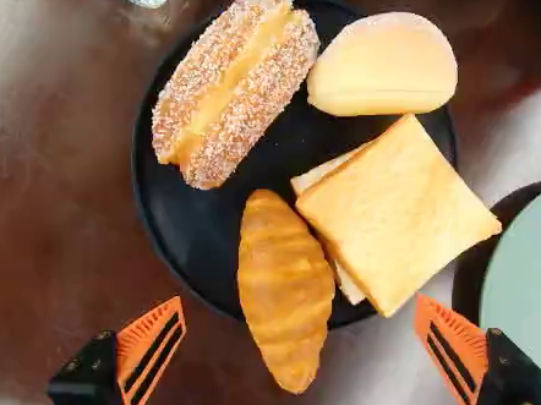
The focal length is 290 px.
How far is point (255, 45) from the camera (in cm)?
16.5
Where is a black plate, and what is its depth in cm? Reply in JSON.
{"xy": [191, 223], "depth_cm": 21.5}
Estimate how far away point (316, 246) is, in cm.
20.2
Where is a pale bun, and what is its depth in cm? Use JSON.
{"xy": [389, 64], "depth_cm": 18.8}
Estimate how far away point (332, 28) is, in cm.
22.4
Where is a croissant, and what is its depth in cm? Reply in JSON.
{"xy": [285, 278], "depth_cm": 18.5}
